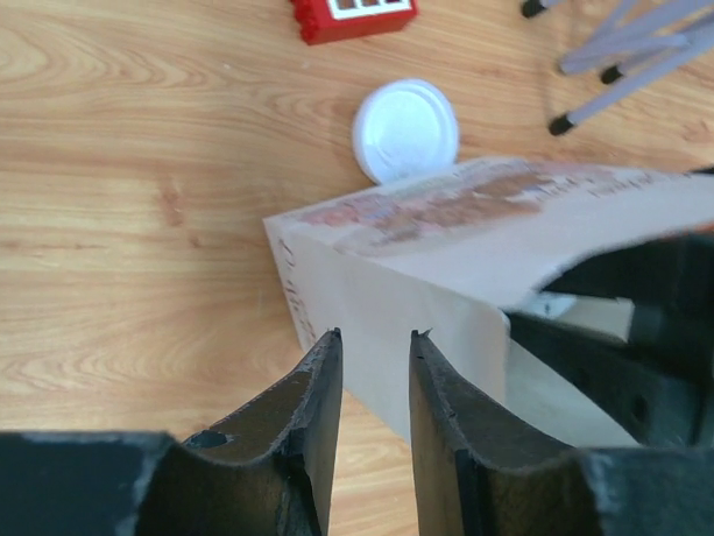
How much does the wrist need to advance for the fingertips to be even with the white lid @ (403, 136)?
about 286 millimetres

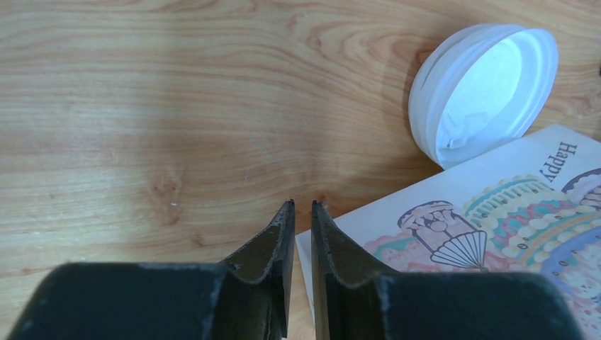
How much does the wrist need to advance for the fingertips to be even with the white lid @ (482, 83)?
about 82 millimetres

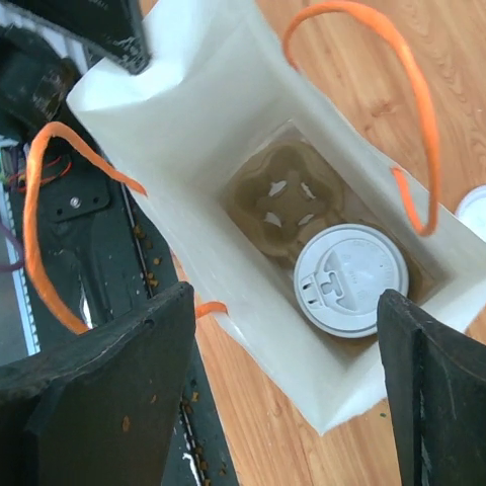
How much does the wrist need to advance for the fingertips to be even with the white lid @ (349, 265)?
about 127 millimetres

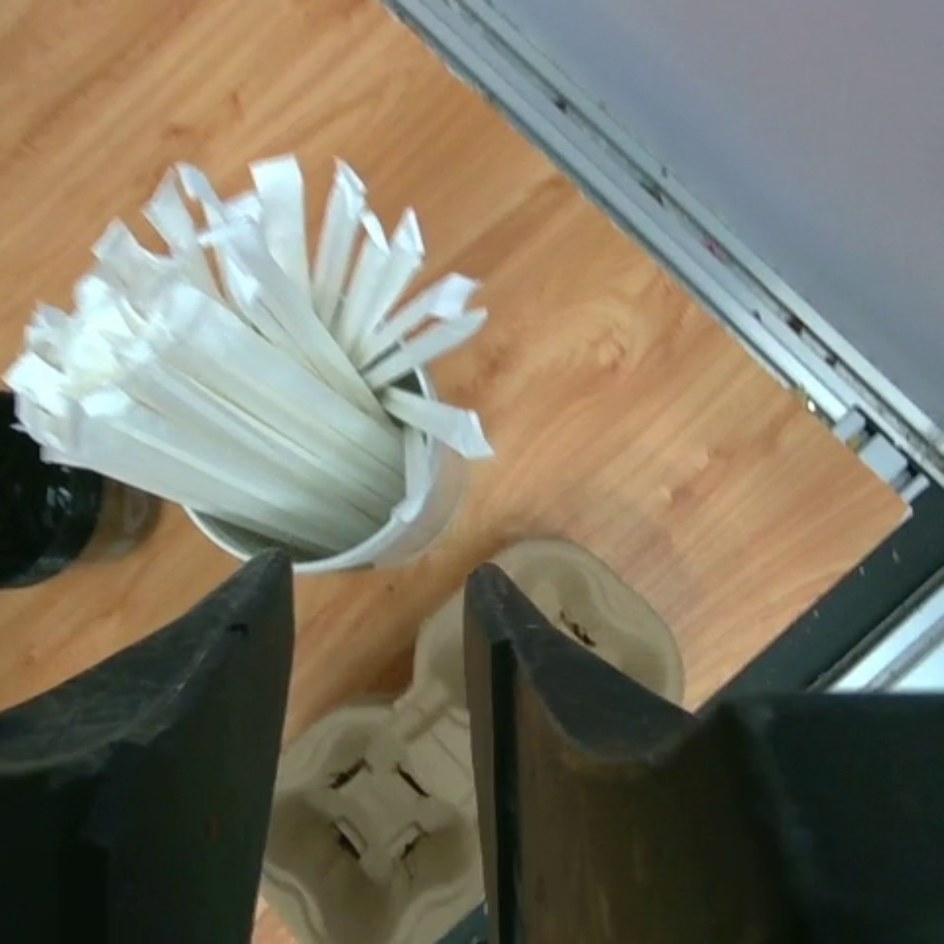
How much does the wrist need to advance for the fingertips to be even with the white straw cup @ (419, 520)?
about 116 millimetres

